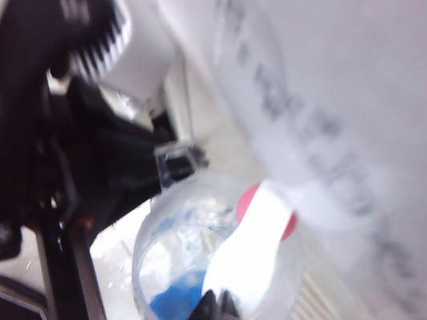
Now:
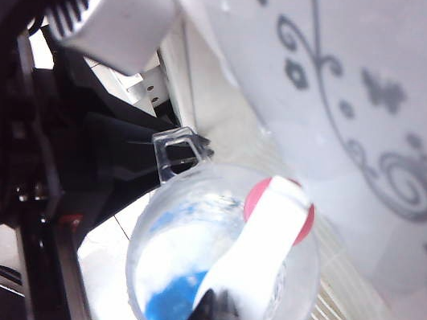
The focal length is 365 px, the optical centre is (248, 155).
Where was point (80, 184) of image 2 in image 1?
[96, 192]
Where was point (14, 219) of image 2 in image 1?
[35, 222]
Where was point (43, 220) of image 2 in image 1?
[60, 224]
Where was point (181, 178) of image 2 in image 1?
[180, 186]
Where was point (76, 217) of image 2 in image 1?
[89, 221]
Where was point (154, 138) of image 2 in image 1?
[156, 150]
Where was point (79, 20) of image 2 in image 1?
[101, 60]
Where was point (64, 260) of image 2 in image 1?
[79, 257]
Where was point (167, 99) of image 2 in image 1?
[164, 110]
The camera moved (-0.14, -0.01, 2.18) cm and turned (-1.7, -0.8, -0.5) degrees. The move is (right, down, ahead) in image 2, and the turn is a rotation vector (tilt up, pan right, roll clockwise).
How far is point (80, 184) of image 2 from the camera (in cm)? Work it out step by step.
Match in image 1: (96, 192)
Lens distortion: small
Corrected for the turn = (96, 192) rotated by (1.7, 0.8, 0.5) degrees = (102, 180)
Parallax in x = 102 - 80 = 22 px
Pixels from centre = 102 - 248 = -146 px
Depth = (focal length · move right - pixels from centre · move ahead) / parallax = (365 · (-0.14) - (-146) · 2.18) / 22 = (-51.1 - (-318.28)) / 22 = 267.18 / 22 = 12.1 cm
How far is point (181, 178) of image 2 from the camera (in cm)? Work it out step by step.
Match in image 1: (180, 186)
Lens distortion: small
Corrected for the turn = (180, 186) rotated by (1.7, 0.8, 0.5) degrees = (185, 174)
Parallax in x = 185 - 181 = 4 px, too small to triangulate
Depth ≈ 15.2 cm
